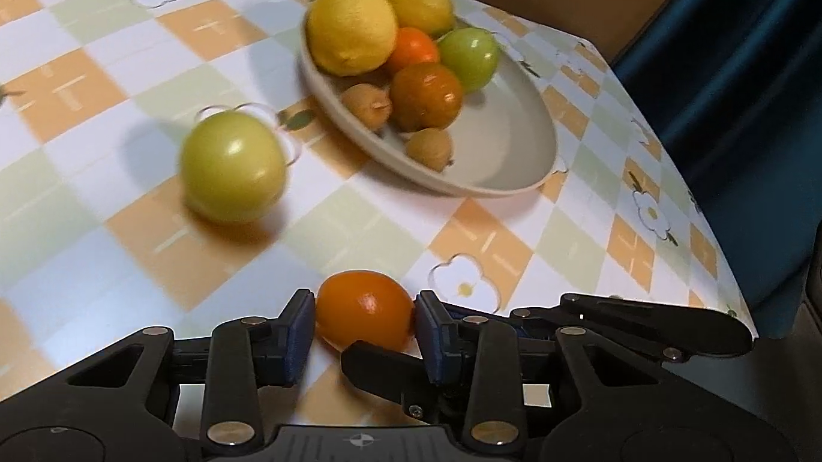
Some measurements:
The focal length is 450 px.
If a laser pointer's dot moved from the green fruit @ (231,159) to the orange @ (358,305) on a screen displaying this picture, would it travel right or left?
right

If the green fruit @ (231,159) and the orange @ (358,305) traded places, would the green fruit @ (231,159) end up to the right or left of the orange @ (358,305)?
right

